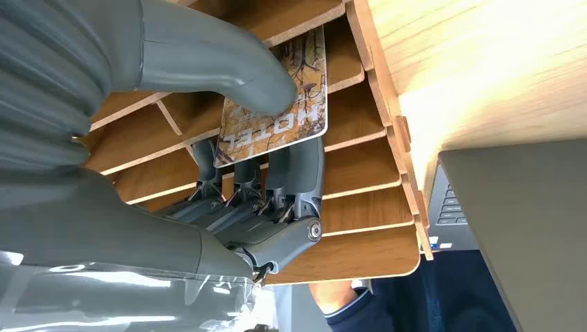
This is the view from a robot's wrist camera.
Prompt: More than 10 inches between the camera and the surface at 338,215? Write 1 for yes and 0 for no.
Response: 0

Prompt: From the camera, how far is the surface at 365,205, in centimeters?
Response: 18.3 centimeters, roughly.

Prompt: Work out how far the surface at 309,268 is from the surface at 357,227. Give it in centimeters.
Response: Best guess: 5.8 centimeters.

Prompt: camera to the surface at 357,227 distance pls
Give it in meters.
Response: Looks like 0.177 meters.

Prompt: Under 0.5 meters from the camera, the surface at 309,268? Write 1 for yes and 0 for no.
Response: 1

